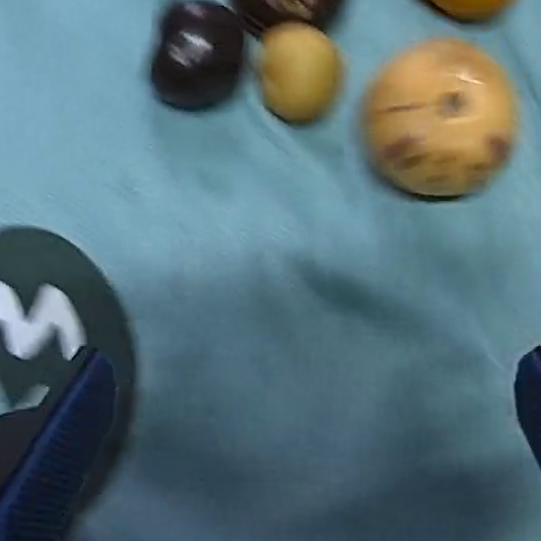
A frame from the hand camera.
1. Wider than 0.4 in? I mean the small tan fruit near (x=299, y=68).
yes
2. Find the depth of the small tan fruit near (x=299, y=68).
174 mm
